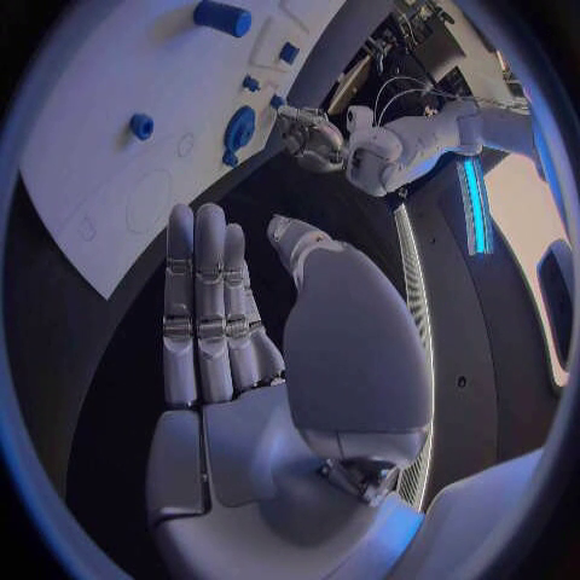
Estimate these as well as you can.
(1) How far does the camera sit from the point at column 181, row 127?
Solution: around 107 mm
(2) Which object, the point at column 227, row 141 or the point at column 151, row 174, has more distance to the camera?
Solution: the point at column 227, row 141
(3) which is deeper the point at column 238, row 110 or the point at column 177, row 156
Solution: the point at column 238, row 110
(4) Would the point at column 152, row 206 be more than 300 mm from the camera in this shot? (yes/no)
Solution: no
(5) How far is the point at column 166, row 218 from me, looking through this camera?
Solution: around 174 mm
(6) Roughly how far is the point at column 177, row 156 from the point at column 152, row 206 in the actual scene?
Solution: around 52 mm
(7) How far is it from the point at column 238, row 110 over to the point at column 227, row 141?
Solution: around 39 mm
